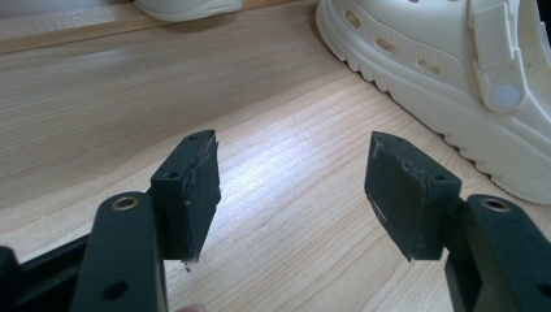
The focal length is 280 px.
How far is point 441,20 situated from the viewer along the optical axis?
19.6cm

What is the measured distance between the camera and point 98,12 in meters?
0.203

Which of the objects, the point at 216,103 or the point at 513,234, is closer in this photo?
the point at 513,234

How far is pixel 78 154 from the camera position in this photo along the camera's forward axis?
0.500 feet

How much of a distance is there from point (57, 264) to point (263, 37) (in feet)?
0.751

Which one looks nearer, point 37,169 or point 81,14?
point 37,169

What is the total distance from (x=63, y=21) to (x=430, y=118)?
281 millimetres

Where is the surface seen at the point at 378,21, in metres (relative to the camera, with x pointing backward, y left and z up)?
(-0.221, -0.081, 0.106)

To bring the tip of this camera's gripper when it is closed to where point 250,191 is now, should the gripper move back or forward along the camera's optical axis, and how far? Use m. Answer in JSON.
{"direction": "forward", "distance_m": 0.059}

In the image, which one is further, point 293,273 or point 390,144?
point 293,273

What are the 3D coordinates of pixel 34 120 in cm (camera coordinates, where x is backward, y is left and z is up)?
(-15.6, 13.4, 2.0)

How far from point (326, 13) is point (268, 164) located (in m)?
0.173

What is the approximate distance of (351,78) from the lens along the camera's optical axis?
9.78 inches

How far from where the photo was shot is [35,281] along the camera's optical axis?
61 mm

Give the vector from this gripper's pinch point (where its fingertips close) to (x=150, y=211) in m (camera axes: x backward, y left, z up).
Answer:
(0.038, 0.036, -0.018)

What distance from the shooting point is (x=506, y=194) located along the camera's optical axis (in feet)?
0.727

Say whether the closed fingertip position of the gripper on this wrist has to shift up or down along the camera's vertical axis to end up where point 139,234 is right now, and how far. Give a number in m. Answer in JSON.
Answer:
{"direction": "down", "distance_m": 0.022}

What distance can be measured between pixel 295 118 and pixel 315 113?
18 millimetres

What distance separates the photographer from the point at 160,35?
0.711ft

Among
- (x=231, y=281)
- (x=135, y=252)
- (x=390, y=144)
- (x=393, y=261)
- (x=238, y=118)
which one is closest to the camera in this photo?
(x=135, y=252)

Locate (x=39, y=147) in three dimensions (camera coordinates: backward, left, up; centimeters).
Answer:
(-14.9, 12.6, 0.5)

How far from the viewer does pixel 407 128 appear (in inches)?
9.13

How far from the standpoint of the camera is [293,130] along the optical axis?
19.9 cm

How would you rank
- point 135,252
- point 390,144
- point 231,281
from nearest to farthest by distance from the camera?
point 135,252 < point 390,144 < point 231,281

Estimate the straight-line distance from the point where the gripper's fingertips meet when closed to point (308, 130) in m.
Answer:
0.098

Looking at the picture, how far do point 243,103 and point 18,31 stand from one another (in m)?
0.146

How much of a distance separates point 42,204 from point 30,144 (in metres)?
0.037
